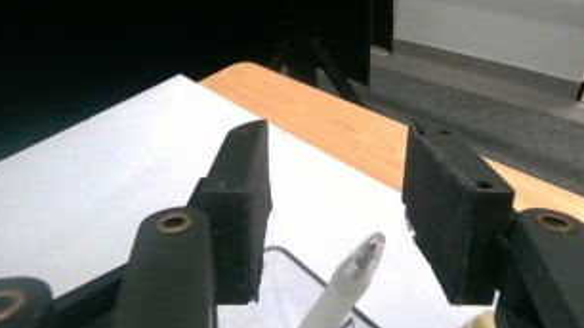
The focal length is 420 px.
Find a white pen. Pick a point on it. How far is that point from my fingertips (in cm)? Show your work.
Where the fingertips would meet: at (333, 155), depth ≈ 11.2 cm
White pen: at (350, 279), depth ≈ 12.9 cm
Forward = object depth - fingertip depth = 12.9 - 11.2 = 1.7 cm
Right of the fingertips ≈ 0.7 cm
Down from the fingertips ≈ 4.0 cm
Total distance = √(forward² + right² + down²) = √(1.7² + 0.7² + 4.0²) = 4.4 cm
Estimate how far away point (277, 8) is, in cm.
131.1
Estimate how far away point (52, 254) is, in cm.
31.1
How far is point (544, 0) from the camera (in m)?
1.360
